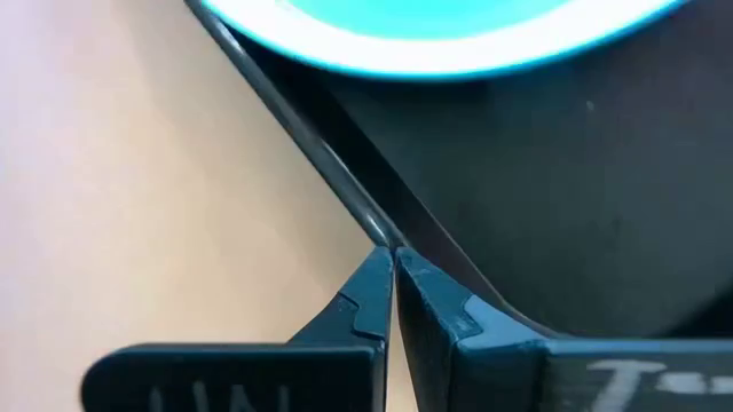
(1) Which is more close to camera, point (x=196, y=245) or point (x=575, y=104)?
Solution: point (x=575, y=104)
